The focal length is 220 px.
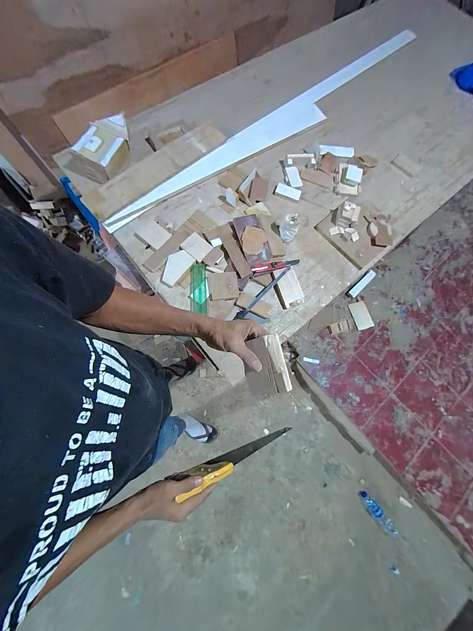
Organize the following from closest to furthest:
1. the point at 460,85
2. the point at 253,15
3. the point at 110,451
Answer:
the point at 110,451
the point at 460,85
the point at 253,15

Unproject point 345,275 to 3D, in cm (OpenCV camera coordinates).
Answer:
(41.2, -15.1, 83.5)

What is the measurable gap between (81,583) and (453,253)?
2.834 metres

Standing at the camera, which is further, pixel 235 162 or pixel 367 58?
pixel 367 58

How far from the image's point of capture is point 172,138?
0.868m

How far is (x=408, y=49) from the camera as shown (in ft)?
3.806

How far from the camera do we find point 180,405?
1.319 m

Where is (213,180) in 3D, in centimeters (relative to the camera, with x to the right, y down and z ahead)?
(-9.0, -53.7, 88.2)

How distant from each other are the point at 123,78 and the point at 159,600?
2.580 metres

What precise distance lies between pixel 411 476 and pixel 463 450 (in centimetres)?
37.0

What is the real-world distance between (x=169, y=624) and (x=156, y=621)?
6.1 cm

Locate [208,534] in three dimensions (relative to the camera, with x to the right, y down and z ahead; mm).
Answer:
(-150, 1153, 1163)

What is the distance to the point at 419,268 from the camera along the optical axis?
4.951 ft

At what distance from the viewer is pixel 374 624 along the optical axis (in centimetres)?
102.3

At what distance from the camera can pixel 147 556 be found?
1.103 meters

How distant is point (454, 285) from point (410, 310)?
15.30 inches

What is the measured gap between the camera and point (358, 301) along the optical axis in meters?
1.434

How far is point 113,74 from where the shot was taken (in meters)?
1.076

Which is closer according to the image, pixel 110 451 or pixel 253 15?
pixel 110 451

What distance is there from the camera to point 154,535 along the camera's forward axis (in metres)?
1.131

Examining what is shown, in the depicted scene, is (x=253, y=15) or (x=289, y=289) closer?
(x=289, y=289)

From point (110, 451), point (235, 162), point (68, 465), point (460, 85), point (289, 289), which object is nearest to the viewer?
point (68, 465)

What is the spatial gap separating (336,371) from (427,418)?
571mm
